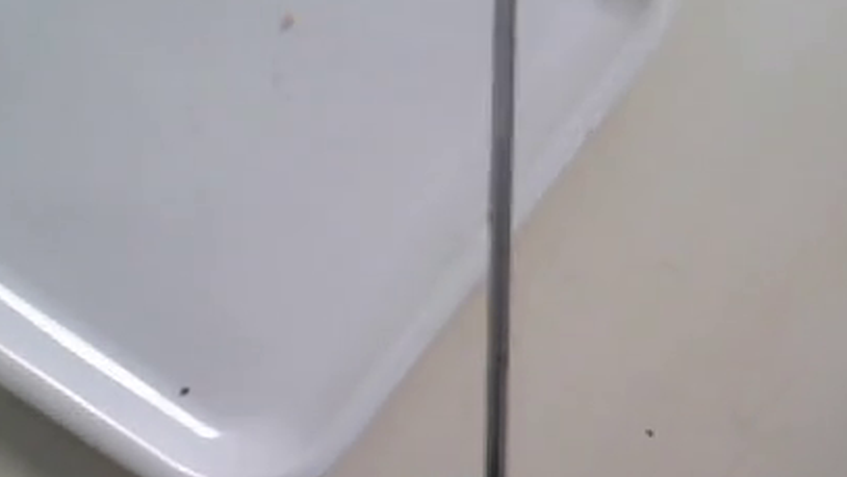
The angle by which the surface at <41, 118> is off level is 1 deg.
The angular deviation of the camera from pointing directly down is 17 deg.
